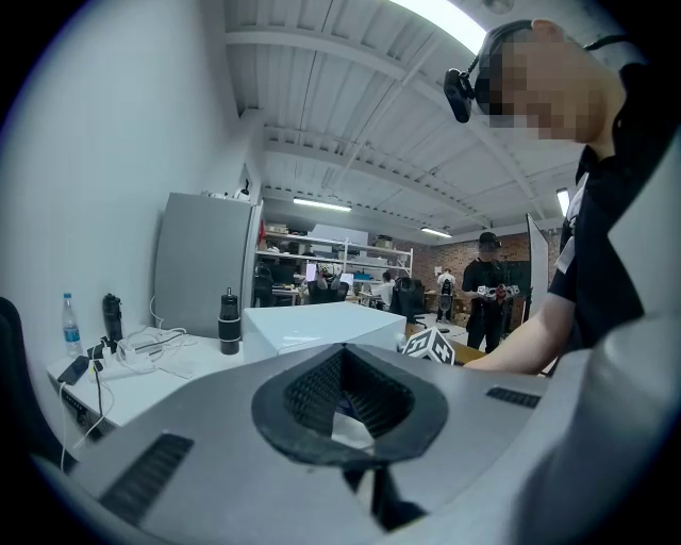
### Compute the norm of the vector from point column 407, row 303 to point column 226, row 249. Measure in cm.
163.7

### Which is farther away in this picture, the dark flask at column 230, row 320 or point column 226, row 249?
point column 226, row 249

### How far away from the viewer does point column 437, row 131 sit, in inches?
55.6

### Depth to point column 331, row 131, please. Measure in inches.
67.4

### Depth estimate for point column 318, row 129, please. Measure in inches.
66.1

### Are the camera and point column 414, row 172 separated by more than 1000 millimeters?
yes

